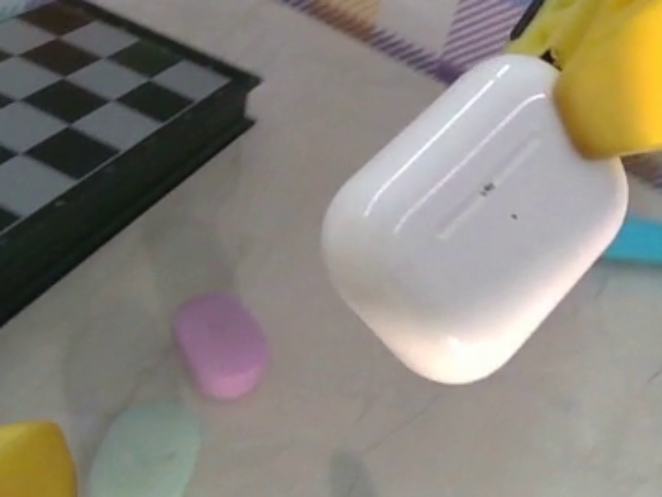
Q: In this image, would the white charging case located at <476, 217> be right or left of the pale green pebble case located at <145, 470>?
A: Right
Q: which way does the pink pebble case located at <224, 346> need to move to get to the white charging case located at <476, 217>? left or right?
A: Right
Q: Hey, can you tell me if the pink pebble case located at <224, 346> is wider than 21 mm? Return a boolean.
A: True
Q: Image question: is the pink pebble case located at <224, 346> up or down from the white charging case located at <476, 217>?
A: Down
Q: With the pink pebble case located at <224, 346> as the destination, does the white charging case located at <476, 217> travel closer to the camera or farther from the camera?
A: Farther
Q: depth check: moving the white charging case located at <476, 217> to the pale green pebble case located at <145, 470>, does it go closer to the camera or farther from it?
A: Farther
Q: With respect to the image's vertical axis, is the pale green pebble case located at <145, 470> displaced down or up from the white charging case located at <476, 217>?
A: Down
